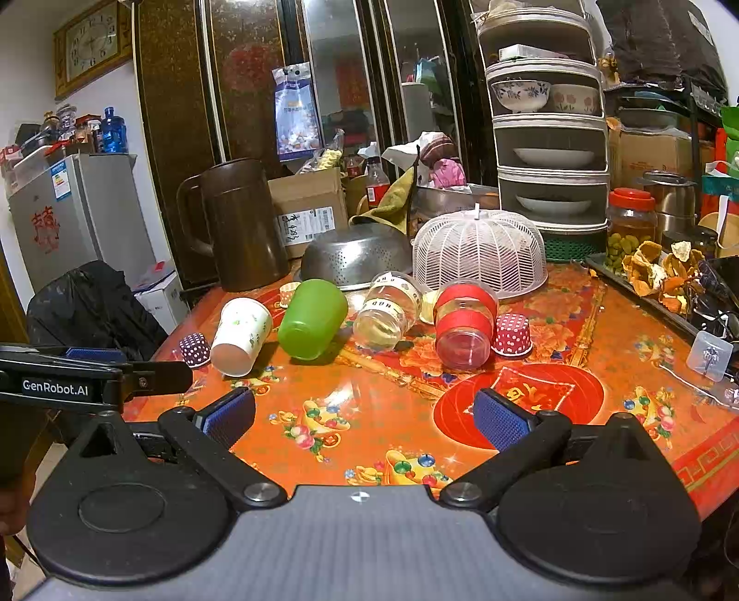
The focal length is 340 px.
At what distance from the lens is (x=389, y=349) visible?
0.394 meters

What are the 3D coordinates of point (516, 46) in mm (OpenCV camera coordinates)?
(258, -446, 416)

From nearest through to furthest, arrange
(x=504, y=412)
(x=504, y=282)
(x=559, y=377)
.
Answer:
(x=504, y=412)
(x=559, y=377)
(x=504, y=282)

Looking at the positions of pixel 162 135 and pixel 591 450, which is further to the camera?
pixel 162 135

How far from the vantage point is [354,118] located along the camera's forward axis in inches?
44.68

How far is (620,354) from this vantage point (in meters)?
0.307

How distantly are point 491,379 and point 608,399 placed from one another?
12.4cm

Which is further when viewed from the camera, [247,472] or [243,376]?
[243,376]

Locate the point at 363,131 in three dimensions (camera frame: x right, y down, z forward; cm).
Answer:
(-0.5, -66.2, 116.4)

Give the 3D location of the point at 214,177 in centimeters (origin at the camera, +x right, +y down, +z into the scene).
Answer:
(-29.7, -25.6, 59.4)

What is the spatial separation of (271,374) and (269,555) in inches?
14.46

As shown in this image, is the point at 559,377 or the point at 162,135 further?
the point at 162,135

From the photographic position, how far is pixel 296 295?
16.62 inches

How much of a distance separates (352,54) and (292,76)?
24.3 centimetres

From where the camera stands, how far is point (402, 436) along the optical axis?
27.8 cm

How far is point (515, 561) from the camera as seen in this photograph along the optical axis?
0.037m

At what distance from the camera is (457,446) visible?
10.13 inches

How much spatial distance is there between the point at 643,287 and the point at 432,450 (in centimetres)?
38.5

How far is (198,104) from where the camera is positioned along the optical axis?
3.366ft

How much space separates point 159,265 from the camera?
4.938 feet

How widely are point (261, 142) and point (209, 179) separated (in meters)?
0.637

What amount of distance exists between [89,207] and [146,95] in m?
0.536

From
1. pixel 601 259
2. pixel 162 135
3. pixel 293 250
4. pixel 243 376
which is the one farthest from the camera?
pixel 162 135
